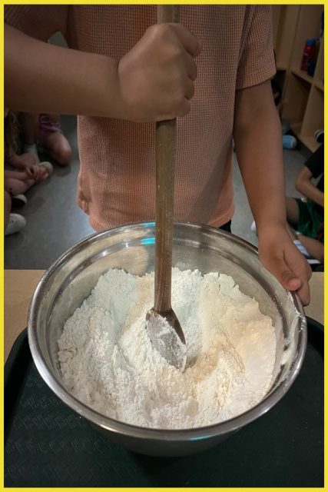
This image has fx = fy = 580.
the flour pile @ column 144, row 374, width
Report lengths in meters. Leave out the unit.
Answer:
0.230
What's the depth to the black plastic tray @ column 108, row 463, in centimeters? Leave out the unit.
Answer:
58.4
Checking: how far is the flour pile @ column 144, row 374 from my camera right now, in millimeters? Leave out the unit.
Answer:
617
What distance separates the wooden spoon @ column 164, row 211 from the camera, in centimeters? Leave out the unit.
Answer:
57.8
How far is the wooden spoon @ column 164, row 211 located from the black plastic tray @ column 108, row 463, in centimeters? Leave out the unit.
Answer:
25.7
